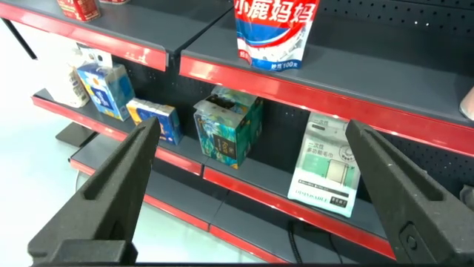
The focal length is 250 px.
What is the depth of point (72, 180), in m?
1.309
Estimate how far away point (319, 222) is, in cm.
66.2
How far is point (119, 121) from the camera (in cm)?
86.7
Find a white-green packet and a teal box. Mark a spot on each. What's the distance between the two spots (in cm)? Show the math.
White-green packet: at (326, 167), depth ≈ 66.5 cm
Teal box: at (228, 126), depth ≈ 61.5 cm
Offset across the image ≈ 28.7 cm
Depth offset = 66.5 − 61.5 = 5.0 cm
Distance = √(offset across the image² + depth offset²) = √(28.7² + 5.0²) = 29.1 cm
